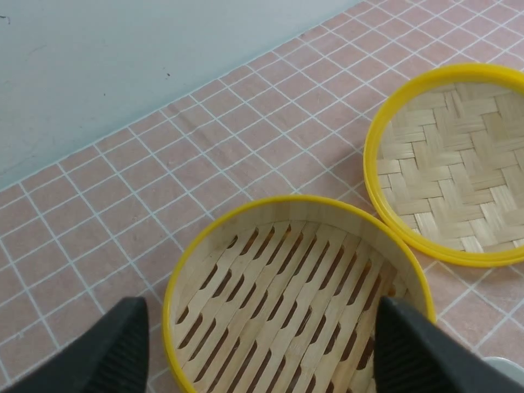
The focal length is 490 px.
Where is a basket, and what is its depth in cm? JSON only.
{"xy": [286, 272], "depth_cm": 47.3}
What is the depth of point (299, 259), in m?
0.48
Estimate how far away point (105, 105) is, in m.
0.61
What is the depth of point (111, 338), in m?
0.09
